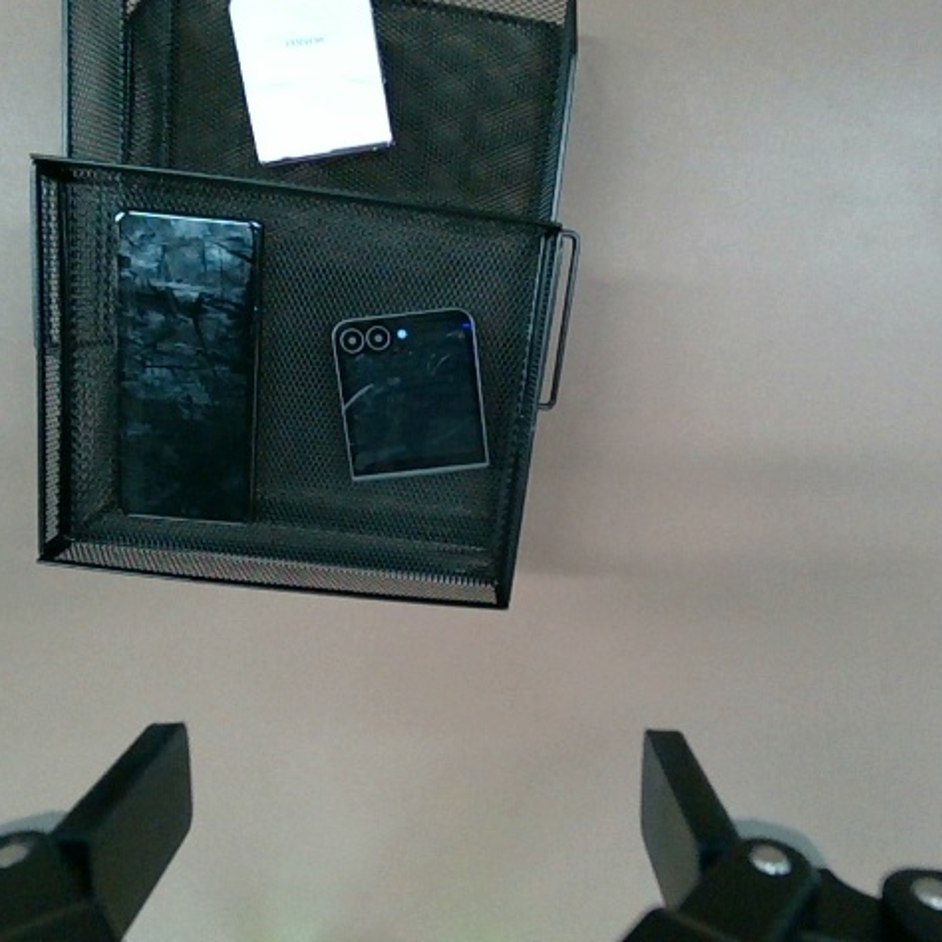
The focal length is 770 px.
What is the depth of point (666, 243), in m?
0.51
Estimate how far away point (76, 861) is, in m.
0.11
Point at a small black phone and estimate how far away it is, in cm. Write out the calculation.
Pixel: (412, 396)
Edge pixels: (402, 315), (419, 473)
Size in the image = √((419 - 402)² + (473 - 315)²) = 159 px
True size ≈ 8.0 cm
Distance = focal length · true size / size in the image = 770 · 8.0 / 159 = 38.7 cm
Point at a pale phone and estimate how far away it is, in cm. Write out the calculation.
Pixel: (313, 72)
Edge pixels: (243, 81), (381, 58)
Size in the image = √((381 - 243)² + (81 - 58)²) = 140 px
True size ≈ 7.9 cm
Distance = focal length · true size / size in the image = 770 · 7.9 / 140 = 43.5 cm
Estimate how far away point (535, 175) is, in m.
0.50
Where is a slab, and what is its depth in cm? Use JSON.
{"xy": [187, 368], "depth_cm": 39.6}
